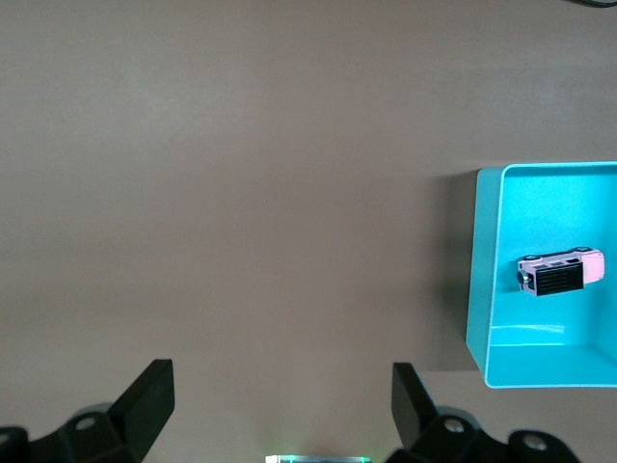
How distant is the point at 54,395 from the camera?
2.200ft

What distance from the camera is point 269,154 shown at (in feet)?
1.885

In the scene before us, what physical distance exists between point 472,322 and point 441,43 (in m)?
0.429

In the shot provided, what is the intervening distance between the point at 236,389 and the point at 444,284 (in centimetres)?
40.3

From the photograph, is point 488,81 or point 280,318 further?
point 280,318

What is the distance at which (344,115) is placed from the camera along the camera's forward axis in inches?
22.03

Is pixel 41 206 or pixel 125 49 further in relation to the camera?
pixel 41 206

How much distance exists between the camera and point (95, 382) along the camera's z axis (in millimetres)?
663

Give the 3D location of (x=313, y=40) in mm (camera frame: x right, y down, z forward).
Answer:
(4, -281, 539)

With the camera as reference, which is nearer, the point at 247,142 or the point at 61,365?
the point at 247,142

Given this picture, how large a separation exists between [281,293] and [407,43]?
0.428 meters

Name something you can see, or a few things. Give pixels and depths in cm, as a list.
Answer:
- bin [482, 280]: 56.1 cm

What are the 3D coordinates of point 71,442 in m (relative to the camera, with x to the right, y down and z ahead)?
(-0.063, 0.055, 0.098)

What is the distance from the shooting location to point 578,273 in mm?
561

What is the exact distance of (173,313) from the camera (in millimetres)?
632

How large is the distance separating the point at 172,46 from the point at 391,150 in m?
0.362

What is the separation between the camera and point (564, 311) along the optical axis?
61.4cm

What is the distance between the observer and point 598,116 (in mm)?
550
